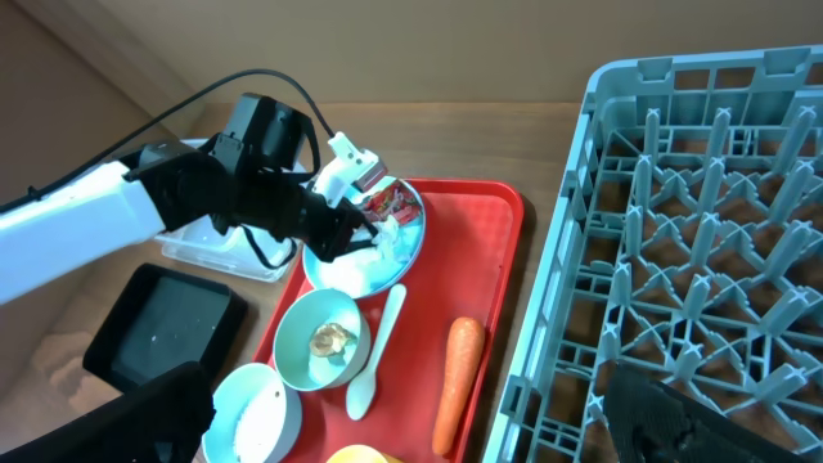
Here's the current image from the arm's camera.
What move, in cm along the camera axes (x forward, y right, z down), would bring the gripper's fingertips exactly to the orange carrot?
(31.4, 5.9, 6.8)
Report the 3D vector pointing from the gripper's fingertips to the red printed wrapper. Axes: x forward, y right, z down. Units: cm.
(40.7, -1.7, -7.0)
